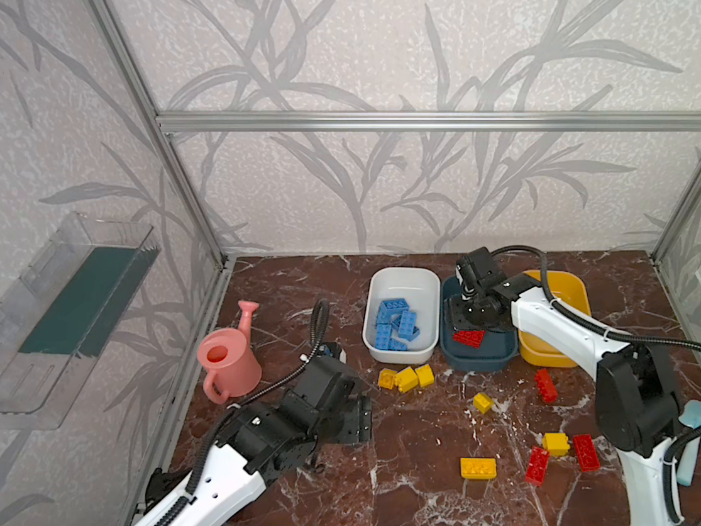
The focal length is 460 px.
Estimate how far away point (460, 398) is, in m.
0.970
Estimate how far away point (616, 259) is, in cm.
123.2
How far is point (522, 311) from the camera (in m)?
0.685
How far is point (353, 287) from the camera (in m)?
1.170
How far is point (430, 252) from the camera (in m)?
1.270
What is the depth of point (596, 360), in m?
0.572
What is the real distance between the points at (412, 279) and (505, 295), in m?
0.419
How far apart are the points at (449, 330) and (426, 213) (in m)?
0.389
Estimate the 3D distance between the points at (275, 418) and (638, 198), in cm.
100.9
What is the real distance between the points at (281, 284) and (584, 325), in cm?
79.8
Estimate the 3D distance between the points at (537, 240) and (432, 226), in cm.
28.5
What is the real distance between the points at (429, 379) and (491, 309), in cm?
31.8
